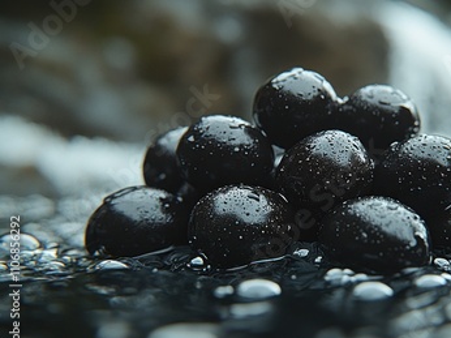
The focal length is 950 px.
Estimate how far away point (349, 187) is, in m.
0.204
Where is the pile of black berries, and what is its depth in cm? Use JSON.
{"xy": [305, 185], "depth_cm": 20.3}
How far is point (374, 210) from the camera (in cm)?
19.5
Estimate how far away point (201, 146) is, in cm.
21.0
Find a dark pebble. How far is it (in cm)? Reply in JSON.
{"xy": [376, 235], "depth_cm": 19.2}
